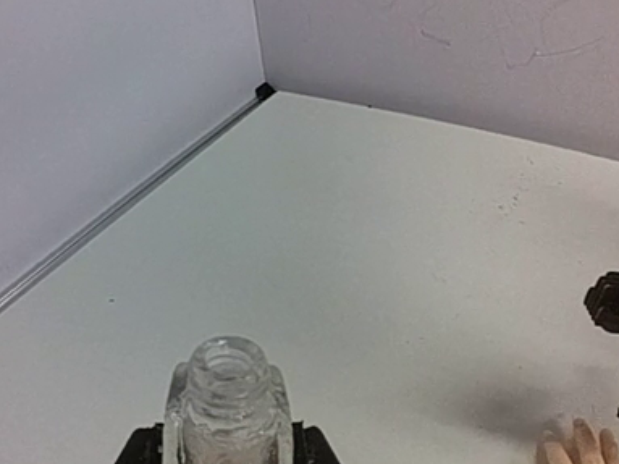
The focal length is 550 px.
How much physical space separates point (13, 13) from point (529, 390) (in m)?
0.610

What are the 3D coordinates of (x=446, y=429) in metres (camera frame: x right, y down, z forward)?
(0.109, 0.153, 0.404)

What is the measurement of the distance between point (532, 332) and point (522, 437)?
0.351 ft

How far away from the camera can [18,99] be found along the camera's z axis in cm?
52.4

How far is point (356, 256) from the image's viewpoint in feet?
1.854

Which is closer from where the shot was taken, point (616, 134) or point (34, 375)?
point (34, 375)

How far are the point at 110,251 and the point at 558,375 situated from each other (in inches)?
18.92

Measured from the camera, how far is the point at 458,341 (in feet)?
1.535

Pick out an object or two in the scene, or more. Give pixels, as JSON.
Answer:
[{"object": "uncapped clear glass bottle", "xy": [227, 437]}]

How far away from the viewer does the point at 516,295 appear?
1.643ft

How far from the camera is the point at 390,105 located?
82.3 centimetres

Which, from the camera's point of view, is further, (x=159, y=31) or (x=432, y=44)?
(x=432, y=44)

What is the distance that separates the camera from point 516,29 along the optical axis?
2.133 feet

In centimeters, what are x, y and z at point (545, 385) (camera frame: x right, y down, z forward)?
(19.7, 12.9, 42.0)

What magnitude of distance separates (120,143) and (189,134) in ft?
0.452

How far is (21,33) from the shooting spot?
50.1 cm

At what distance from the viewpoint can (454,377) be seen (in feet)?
1.445

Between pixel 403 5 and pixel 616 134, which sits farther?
pixel 403 5
